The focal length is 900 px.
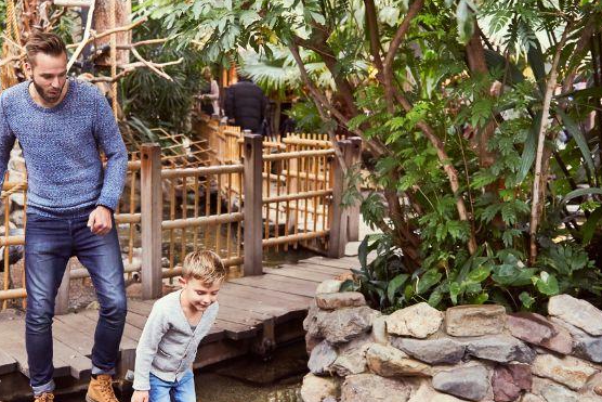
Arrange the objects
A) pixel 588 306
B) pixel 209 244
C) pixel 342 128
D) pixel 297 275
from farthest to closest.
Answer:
pixel 209 244
pixel 297 275
pixel 342 128
pixel 588 306

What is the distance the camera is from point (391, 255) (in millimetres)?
5273

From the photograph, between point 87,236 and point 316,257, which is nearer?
point 87,236

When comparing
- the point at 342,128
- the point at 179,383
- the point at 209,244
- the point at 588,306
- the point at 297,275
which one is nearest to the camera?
the point at 179,383

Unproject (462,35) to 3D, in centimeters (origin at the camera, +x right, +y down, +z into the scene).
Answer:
(46, -47, 264)

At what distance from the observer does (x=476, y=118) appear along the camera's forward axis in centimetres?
429

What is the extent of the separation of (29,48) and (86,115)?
0.39m

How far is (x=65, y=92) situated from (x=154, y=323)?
1.22 metres

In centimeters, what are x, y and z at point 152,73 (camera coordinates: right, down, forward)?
(-217, -185, 1302)

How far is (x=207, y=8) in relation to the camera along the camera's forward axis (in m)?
3.94

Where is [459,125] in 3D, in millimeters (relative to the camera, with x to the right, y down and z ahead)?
(774, -370, 4499)

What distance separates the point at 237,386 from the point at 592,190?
233 centimetres

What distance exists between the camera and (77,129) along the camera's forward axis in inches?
157

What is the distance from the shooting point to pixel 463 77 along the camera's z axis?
4423mm

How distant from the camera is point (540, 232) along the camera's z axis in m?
4.71

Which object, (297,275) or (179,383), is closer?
(179,383)

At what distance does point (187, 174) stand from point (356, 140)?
5.22 ft

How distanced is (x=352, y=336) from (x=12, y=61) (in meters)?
5.83

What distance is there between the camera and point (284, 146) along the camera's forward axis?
8.89m

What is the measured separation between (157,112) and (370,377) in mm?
9632

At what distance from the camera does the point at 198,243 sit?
6590 mm

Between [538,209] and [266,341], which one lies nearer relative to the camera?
[538,209]

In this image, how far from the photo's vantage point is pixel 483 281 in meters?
4.70
